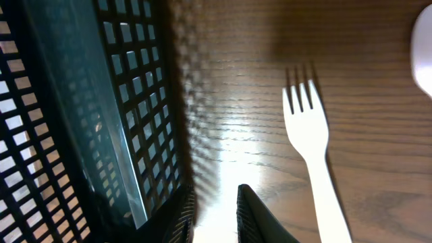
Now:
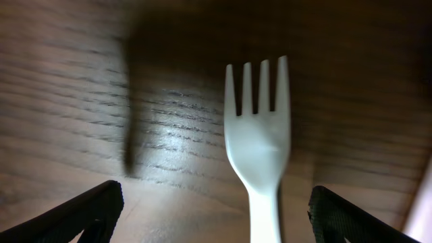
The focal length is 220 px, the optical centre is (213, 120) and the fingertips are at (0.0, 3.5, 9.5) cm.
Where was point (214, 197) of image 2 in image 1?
[285, 171]
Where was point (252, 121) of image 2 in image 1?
[302, 116]
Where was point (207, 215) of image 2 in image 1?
[283, 185]
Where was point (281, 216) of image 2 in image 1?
[334, 182]
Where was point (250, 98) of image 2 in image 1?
[298, 104]
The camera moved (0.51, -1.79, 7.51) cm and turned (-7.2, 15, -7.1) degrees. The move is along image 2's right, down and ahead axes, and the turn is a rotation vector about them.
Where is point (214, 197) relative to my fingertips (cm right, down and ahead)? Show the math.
Same point in image 1: (285, 171)
Lens distortion: small
With the camera's turn undone = (285, 171) rotated by (7.2, -15, 7.1) degrees = (220, 145)
Disparity in y = 145 − 197 = -52 px
Pixels from centre = 145 − 120 = 25 px
Depth = (focal length × move down − pixels from centre × move ahead) ÷ disparity = (220 × (-1.79) − 25 × 7.51) ÷ (-52) = (-393.8 − 187.75) ÷ (-52) = -581.55 ÷ (-52) = 11.2 cm
Right of the camera = (x − centre x) × depth ÷ focal length = (214 − 213) × 11.2 ÷ 220 = 0.1 cm
Down from the camera = (y − centre y) × depth ÷ focal length = (197 − 120) × 11.2 ÷ 220 = 3.9 cm
From the fingertips = (right, down, depth) − fingertips = (0.1, 3.9, 11.2) − (0.0, 3.5, 9.5) = (0.1, 0.4, 1.7) cm
Would the fingertips close on that exact spot? maybe
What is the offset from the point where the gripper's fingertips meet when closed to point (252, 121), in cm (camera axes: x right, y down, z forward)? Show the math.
Same point in image 1: (302, 116)
Lens distortion: small
With the camera's turn undone = (302, 116) rotated by (7.2, -15, 7.1) degrees = (242, 96)
Disparity in y = 96 − 121 = -25 px
Pixels from centre = 96 − 120 = -24 px
Depth = (focal length × move down − pixels from centre × move ahead) ÷ disparity = (220 × (-1.79) − (-24) × 7.51) ÷ (-25) = (-393.8 − (-180.24)) ÷ (-25) = -213.56 ÷ (-25) = 8.5 cm
Right of the camera = (x − centre x) × depth ÷ focal length = (252 − 213) × 8.5 ÷ 220 = 1.5 cm
Down from the camera = (y − centre y) × depth ÷ focal length = (121 − 120) × 8.5 ÷ 220 = 0.0 cm
From the fingertips = (right, down, depth) − fingertips = (1.5, 0.0, 8.5) − (0.0, 3.5, 9.5) = (1.5, -3.5, -1.0) cm
Would the fingertips close on that exact spot? no
